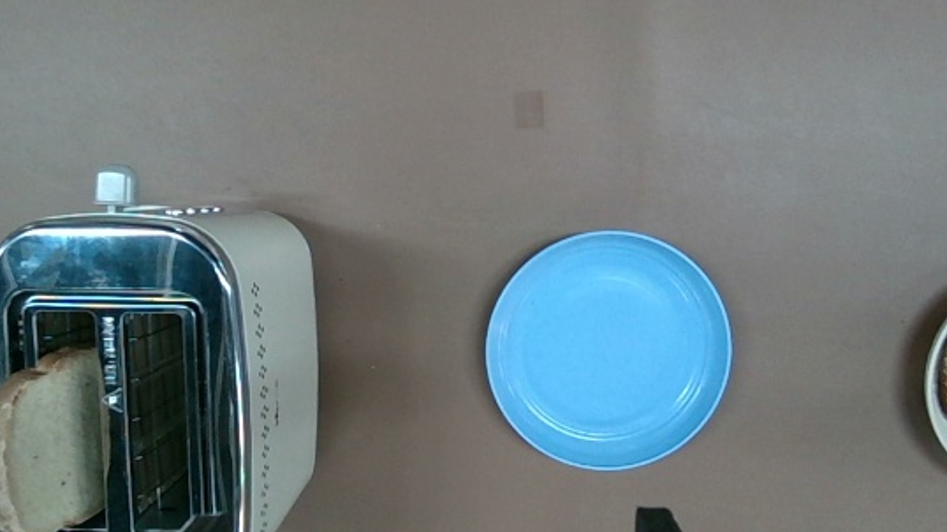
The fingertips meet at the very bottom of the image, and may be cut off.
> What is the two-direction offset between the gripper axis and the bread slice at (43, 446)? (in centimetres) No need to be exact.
24 centimetres to the left, 6 centimetres down.
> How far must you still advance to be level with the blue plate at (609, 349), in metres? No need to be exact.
0.40 metres.
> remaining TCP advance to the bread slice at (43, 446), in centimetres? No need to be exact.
21 centimetres.
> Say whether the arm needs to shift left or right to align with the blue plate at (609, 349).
Right.
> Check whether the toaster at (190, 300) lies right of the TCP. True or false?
False.
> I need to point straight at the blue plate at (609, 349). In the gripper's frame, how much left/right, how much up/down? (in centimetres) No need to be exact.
12 centimetres to the right, 4 centimetres down.
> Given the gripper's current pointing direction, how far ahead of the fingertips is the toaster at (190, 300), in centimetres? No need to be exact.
23 centimetres.
